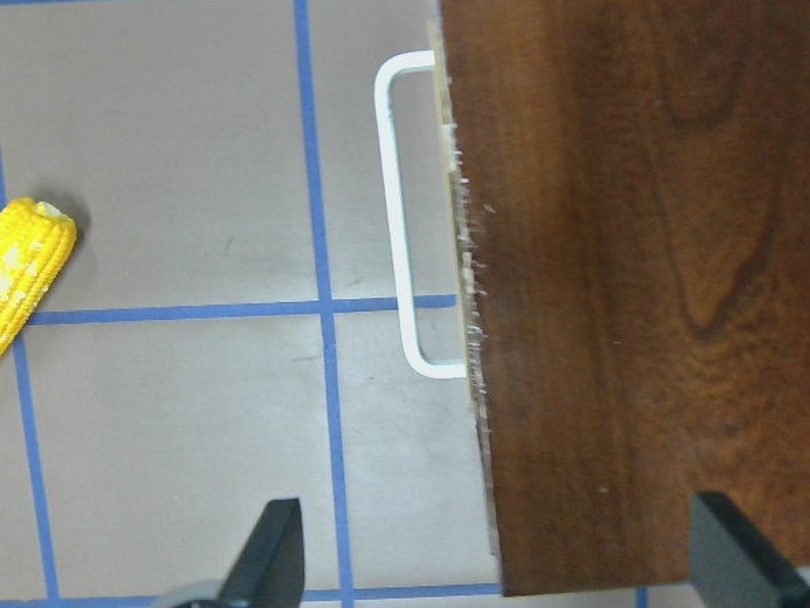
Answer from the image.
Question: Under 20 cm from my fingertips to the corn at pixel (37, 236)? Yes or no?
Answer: No

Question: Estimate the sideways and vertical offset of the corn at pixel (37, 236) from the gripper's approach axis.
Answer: 30.0 cm to the left and 5.6 cm up

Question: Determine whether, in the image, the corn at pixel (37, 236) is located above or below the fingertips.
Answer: Above

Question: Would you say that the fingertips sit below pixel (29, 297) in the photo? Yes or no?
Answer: Yes

